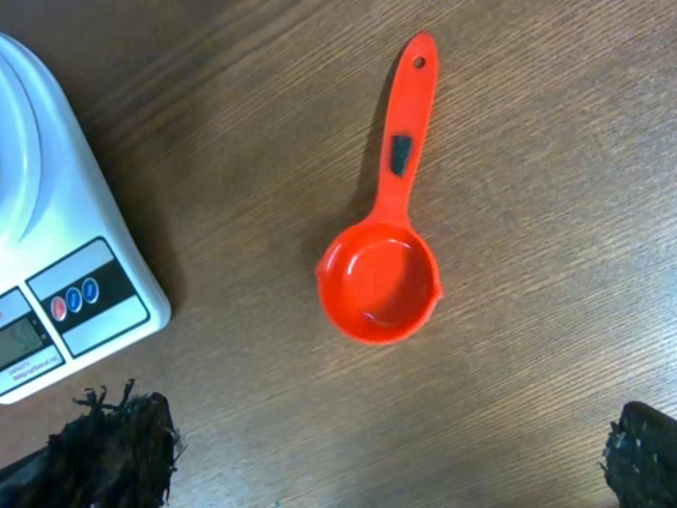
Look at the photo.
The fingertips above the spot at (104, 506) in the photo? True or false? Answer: True
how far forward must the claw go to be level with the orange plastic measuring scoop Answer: 0.146m
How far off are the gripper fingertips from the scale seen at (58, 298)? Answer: 0.275m
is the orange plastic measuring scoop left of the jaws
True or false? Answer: True
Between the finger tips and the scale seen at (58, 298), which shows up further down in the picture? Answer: The finger tips
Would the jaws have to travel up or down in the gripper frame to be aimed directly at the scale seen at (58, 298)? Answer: Down
